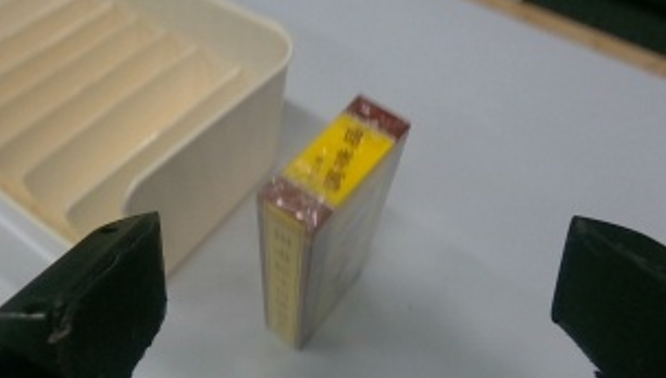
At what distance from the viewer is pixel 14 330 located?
59 millimetres

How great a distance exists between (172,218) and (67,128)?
8.0cm

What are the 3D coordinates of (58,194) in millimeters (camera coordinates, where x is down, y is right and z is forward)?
(3, -135, 228)

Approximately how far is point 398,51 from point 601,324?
0.332m

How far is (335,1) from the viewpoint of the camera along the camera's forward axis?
42.3cm

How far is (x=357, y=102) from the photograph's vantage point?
177 mm

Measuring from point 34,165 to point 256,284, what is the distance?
0.125 meters

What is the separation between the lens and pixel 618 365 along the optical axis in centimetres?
7.9

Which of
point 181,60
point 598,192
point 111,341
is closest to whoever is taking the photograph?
point 111,341

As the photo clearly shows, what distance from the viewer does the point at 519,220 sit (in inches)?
11.79

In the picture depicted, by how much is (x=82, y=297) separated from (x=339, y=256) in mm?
134

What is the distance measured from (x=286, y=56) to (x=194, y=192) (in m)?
0.080

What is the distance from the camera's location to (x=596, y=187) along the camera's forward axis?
320 mm

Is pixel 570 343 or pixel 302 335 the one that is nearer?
pixel 302 335

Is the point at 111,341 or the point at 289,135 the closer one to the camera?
the point at 111,341

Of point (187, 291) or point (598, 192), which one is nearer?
point (187, 291)

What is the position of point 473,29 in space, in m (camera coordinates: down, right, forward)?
(-0.132, 0.116, 0.410)

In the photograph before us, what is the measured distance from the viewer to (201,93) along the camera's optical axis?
0.906ft

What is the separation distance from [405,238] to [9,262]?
0.226 metres

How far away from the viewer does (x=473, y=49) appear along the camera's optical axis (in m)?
0.395

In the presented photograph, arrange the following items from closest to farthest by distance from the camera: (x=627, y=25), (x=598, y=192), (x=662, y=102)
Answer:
(x=598, y=192)
(x=662, y=102)
(x=627, y=25)

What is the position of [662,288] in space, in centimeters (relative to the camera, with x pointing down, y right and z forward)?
(1.5, 4.8, 7.1)

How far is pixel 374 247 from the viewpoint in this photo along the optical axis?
0.919ft
